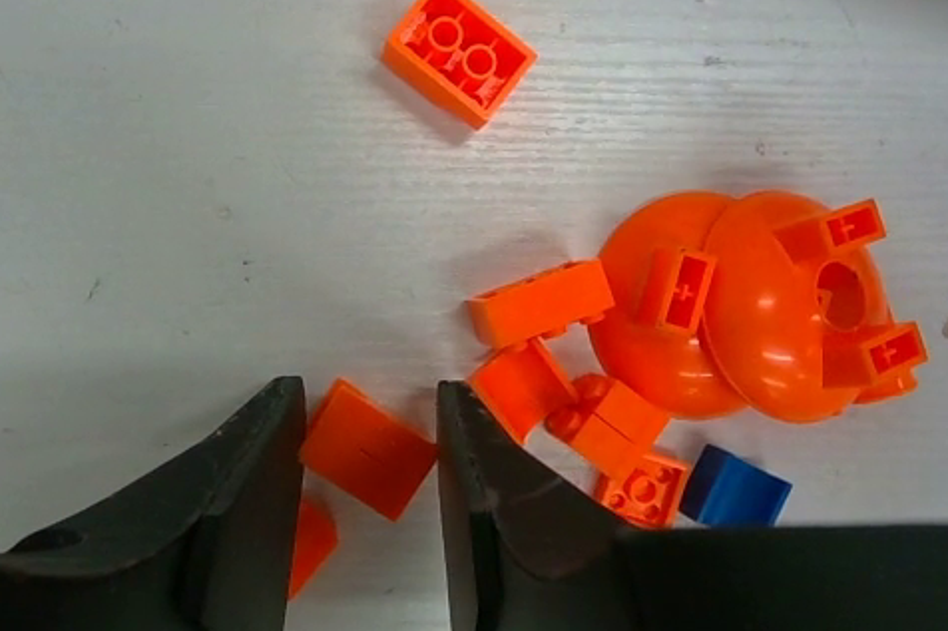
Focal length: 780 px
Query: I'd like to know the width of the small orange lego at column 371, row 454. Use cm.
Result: 1.6 cm
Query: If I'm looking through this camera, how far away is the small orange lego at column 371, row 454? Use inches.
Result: 5.7 in
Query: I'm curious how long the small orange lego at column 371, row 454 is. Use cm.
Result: 2.3 cm
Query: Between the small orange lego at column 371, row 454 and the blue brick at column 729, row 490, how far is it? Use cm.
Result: 7.3 cm
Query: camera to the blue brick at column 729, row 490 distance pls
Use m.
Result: 0.157 m
